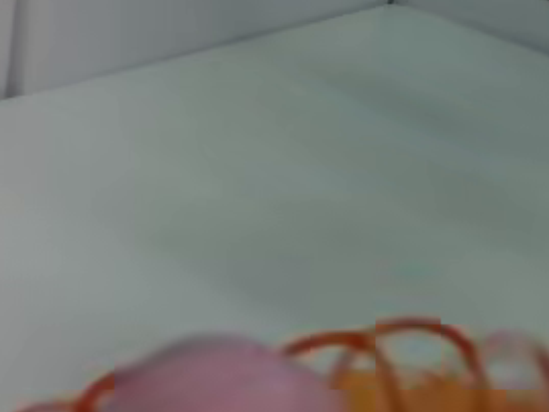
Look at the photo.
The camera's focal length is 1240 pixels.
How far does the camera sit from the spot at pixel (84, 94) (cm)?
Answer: 62 centimeters
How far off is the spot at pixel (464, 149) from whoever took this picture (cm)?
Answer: 66 centimeters
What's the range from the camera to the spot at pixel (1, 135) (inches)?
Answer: 22 inches
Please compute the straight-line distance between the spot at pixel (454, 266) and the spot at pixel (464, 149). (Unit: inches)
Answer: 5 inches
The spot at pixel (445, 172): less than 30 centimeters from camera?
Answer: no
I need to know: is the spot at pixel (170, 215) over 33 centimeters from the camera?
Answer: yes
